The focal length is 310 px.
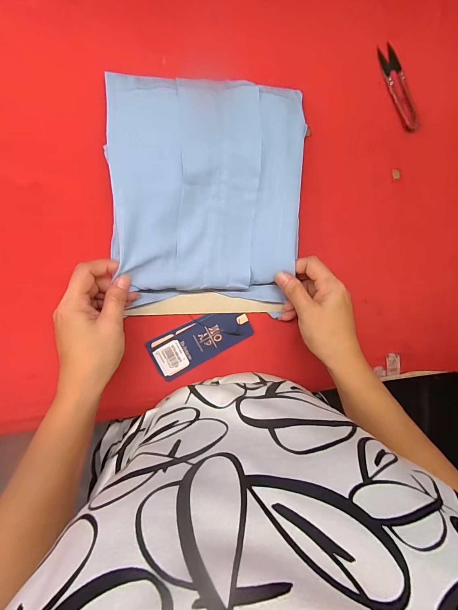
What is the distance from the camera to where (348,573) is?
6.13 inches

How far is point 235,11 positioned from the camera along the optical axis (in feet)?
1.162

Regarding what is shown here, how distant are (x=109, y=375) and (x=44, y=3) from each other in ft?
1.266

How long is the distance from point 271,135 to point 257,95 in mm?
44

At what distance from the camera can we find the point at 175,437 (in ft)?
0.785

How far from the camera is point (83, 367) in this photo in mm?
276

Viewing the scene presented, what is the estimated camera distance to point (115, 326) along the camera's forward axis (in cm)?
29.3

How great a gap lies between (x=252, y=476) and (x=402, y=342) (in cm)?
30.6

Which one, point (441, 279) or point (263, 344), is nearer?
point (263, 344)

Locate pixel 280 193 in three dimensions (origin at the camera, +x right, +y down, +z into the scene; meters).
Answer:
(0.055, -0.119, 0.331)

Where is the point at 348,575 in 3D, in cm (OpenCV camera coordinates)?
(6.0, 13.5, 15.5)

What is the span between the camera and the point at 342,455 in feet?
0.646

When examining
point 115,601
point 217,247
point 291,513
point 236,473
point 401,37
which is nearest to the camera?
point 115,601

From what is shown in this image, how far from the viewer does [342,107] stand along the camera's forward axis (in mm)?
375

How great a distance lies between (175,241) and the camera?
327 millimetres

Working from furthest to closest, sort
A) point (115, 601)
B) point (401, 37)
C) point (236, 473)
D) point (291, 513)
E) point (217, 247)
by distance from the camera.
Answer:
point (401, 37) > point (217, 247) > point (236, 473) > point (291, 513) > point (115, 601)

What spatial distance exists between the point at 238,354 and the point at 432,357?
0.268 m

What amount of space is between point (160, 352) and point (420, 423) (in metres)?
0.992

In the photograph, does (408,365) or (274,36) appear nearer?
(274,36)

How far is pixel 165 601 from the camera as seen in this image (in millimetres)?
149

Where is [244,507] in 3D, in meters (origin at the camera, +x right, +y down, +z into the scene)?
(0.009, 0.120, 0.185)

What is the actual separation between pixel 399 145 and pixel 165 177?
29.1 centimetres

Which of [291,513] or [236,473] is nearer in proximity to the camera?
[291,513]
